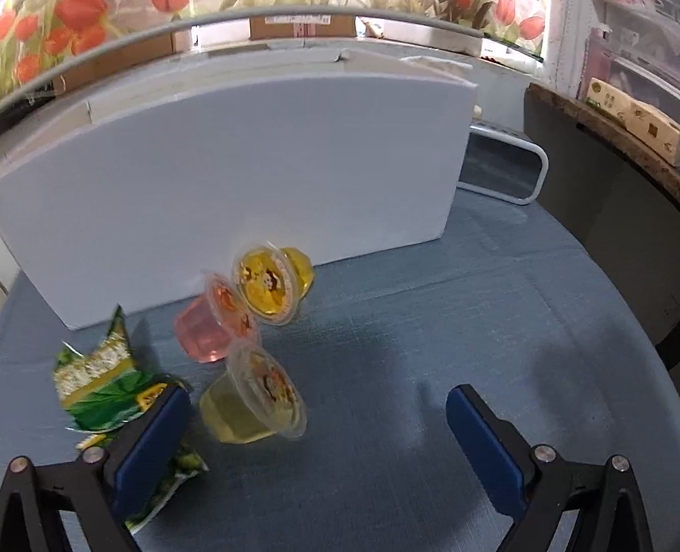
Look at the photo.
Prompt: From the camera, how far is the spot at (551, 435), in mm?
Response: 125

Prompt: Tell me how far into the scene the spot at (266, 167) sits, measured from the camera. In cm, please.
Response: 14.3

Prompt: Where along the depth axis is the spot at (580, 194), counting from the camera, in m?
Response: 0.778

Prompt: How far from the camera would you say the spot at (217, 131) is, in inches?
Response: 4.7

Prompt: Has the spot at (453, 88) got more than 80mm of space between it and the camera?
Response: Yes.

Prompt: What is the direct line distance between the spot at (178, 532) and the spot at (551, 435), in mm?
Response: 192

